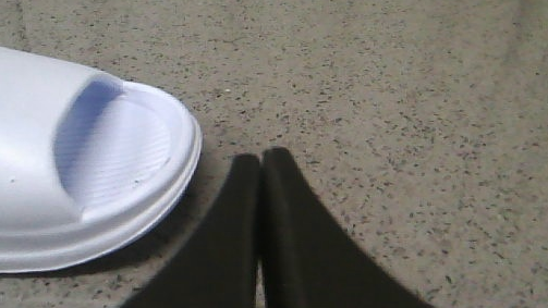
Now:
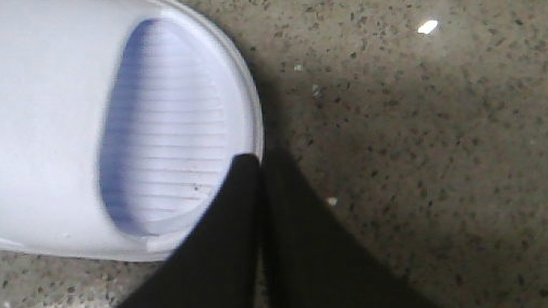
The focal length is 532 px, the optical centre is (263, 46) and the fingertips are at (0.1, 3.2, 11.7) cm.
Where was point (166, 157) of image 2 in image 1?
[112, 169]
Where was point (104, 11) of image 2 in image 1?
[75, 67]
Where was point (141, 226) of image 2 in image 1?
[81, 203]
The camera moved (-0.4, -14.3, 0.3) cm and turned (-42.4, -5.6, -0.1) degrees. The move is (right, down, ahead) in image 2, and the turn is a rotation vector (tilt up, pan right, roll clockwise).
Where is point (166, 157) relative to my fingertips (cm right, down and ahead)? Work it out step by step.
Same point in image 1: (112, 169)
Lens distortion: small
With the camera's turn undone = (112, 169) rotated by (42.4, 5.6, 0.1) degrees = (155, -252)
Parallax in y = -252 − 157 = -409 px
Pixels from centre = -252 − 46 = -298 px
Depth = (focal length × move down − pixels from centre × move ahead) ÷ parallax = (532 × (-14.3) − (-298) × 0.3) ÷ (-409) = (-7607.6 − (-89.4)) ÷ (-409) = -7518.2 ÷ (-409) = 18.4 cm
Right of the camera = (x − centre x) × depth ÷ focal length = (166 − 263) × 18.4 ÷ 532 = -3.4 cm
Down from the camera = (y − centre y) × depth ÷ focal length = (157 − 46) × 18.4 ÷ 532 = 3.8 cm
From the fingertips = (right, down, depth) − fingertips = (-3.4, 3.8, 18.4) − (0.1, 3.2, 11.7) = (-3.5, 0.6, 6.7) cm
Between the fingers? no
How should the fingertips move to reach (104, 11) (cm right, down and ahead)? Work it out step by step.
Same point in image 1: (75, 67)
Lens distortion: small
With the camera's turn undone = (75, 67) rotated by (42.4, 5.6, 0.1) degrees = (88, -395)
Parallax in y = -395 − 11 = -406 px
Pixels from centre = -395 − 46 = -441 px
Depth = (focal length × move down − pixels from centre × move ahead) ÷ parallax = (532 × (-14.3) − (-441) × 0.3) ÷ (-406) = (-7607.6 − (-132.3)) ÷ (-406) = -7475.3 ÷ (-406) = 18.4 cm
Right of the camera = (x − centre x) × depth ÷ focal length = (104 − 263) × 18.4 ÷ 532 = -5.5 cm
Down from the camera = (y − centre y) × depth ÷ focal length = (11 − 46) × 18.4 ÷ 532 = -1.2 cm
From the fingertips = (right, down, depth) − fingertips = (-5.5, -1.2, 18.4) − (0.1, 3.2, 11.7) = (-5.6, -4.4, 6.7) cm
Between the fingers? no
